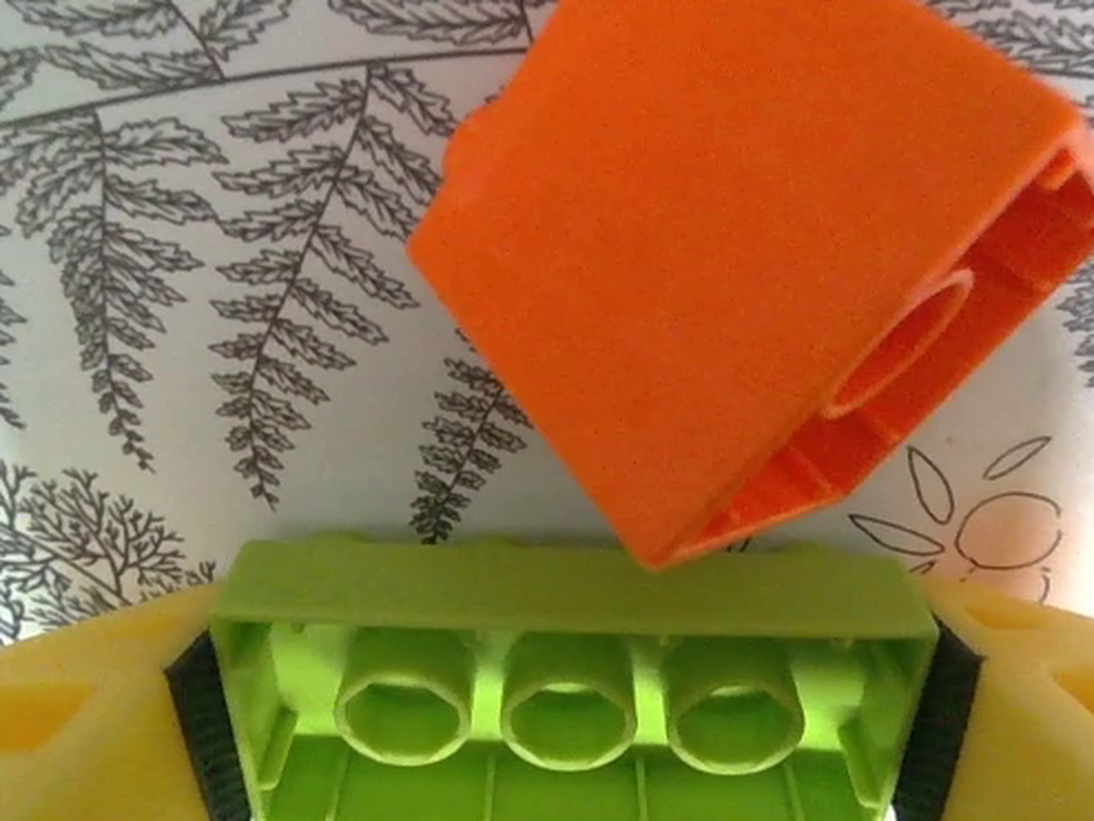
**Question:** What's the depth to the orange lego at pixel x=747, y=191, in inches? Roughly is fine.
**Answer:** I'd estimate 2 inches.

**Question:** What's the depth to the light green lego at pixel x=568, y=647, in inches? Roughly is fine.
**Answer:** I'd estimate 3 inches.

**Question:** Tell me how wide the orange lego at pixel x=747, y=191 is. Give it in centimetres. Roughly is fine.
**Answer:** Best guess: 3 centimetres.

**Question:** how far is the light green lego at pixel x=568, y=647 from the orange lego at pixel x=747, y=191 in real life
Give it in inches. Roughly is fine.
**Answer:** Looks like 2 inches.

